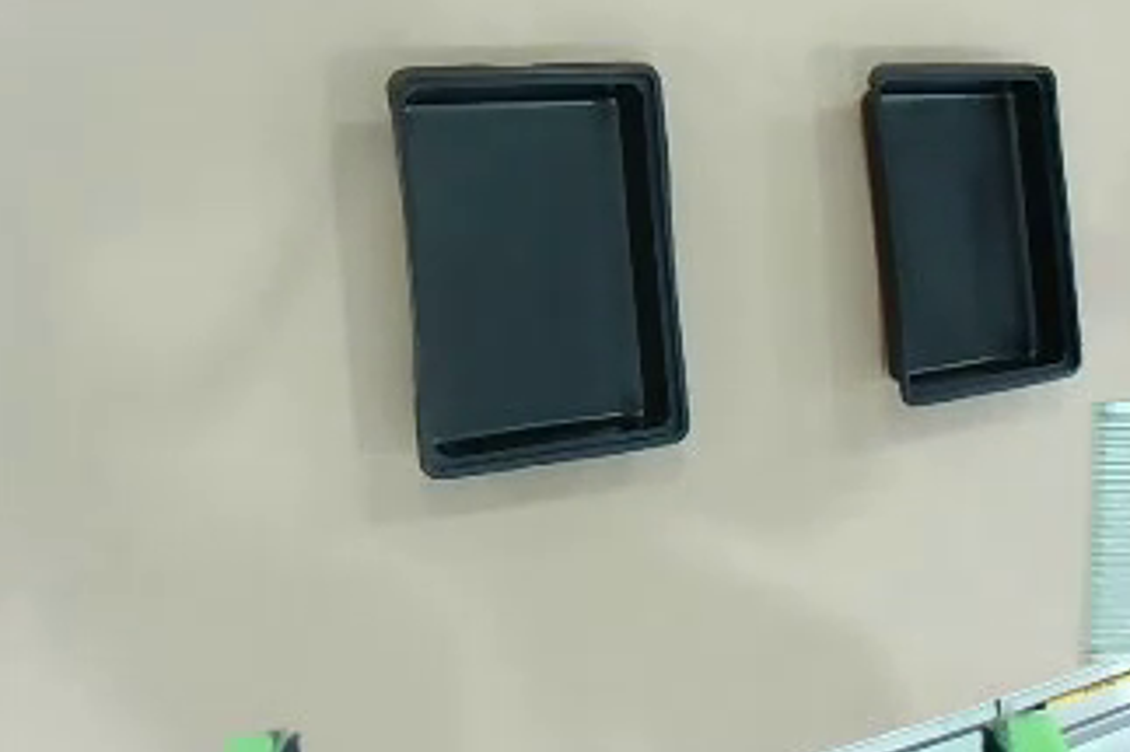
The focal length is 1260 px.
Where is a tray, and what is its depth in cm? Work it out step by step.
Location: (547, 337)
Endpoints: (523, 70), (555, 461)
Apparent size = √((555 - 523)² + (461 - 70)²) = 392 px
Real size ≈ 18.9 cm
Depth = focal length × real size / apparent size = 1260 × 18.9 / 392 = 60.8 cm
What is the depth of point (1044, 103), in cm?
72.5
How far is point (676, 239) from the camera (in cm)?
65.8
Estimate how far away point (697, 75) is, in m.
0.66
